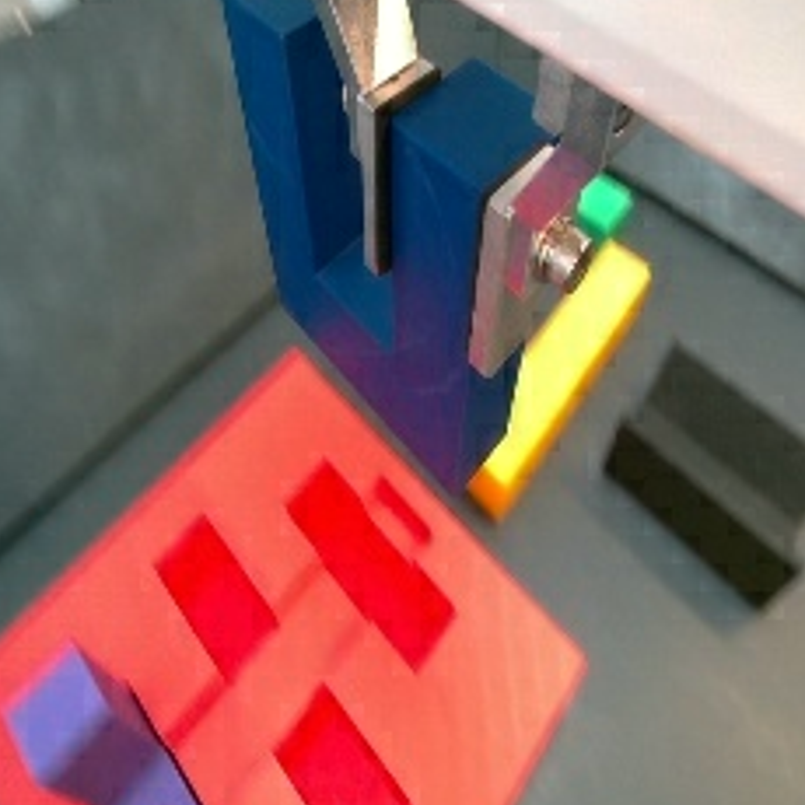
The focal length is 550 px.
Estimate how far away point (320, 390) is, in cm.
35.8
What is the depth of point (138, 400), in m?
0.408
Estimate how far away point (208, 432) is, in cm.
41.0
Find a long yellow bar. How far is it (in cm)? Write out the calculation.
Position in the image: (565, 358)
Endpoints: (474, 496), (632, 256)
Size in pixels = √((632 - 474)² + (496 - 256)²) = 287 px
Actual size ≈ 20.2 cm
Distance from the camera = focal length · actual size / size in pixels = 550 · 20.2 / 287 = 38.7 cm
